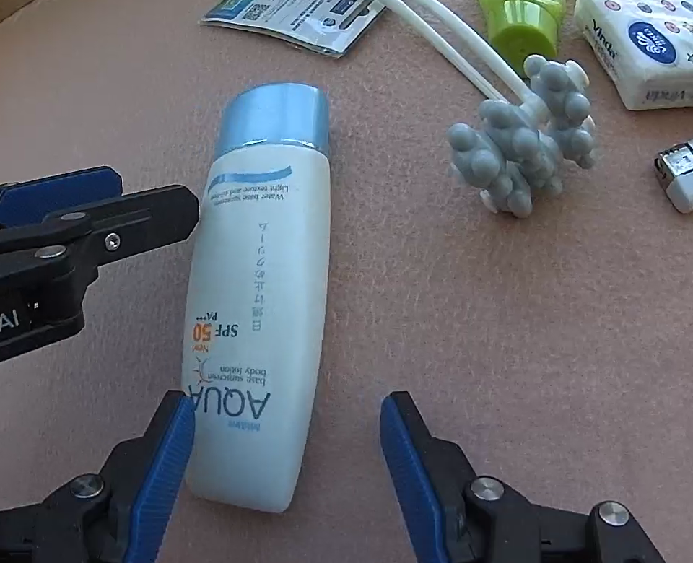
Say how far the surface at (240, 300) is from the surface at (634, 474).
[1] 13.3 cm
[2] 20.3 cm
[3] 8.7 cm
1
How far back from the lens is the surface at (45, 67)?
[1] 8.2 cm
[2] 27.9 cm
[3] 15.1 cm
2
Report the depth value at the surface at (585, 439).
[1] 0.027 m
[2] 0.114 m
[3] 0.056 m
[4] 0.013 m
2
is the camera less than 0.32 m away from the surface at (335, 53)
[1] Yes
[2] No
1
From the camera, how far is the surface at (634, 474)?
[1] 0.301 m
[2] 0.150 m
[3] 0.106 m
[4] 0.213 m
3
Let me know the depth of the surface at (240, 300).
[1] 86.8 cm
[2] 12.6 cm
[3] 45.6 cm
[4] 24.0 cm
2
